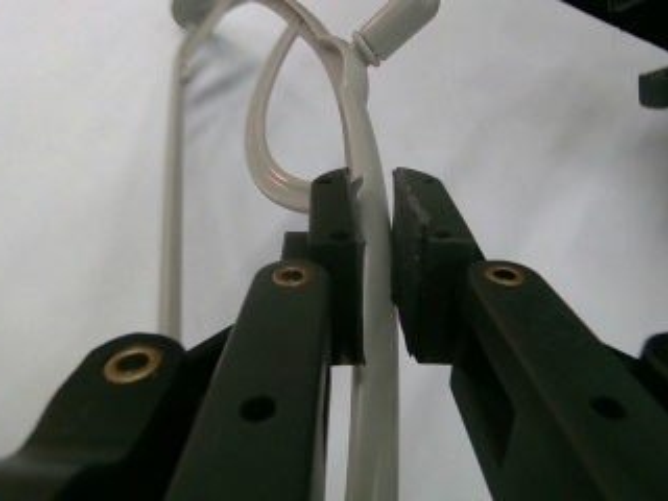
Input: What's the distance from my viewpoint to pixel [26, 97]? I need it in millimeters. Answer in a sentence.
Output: The camera is separated from pixel [26, 97] by 273 mm.
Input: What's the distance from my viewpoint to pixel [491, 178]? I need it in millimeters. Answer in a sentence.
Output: The camera is separated from pixel [491, 178] by 286 mm.
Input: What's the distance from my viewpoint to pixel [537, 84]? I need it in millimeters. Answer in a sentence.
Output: The camera is separated from pixel [537, 84] by 342 mm.
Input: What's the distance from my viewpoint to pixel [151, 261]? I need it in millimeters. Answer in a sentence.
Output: The camera is separated from pixel [151, 261] by 230 mm.
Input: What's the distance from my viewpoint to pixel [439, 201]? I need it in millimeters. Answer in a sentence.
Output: The camera is separated from pixel [439, 201] by 101 mm.
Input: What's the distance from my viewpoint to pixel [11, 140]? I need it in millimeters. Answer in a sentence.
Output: The camera is separated from pixel [11, 140] by 256 mm.
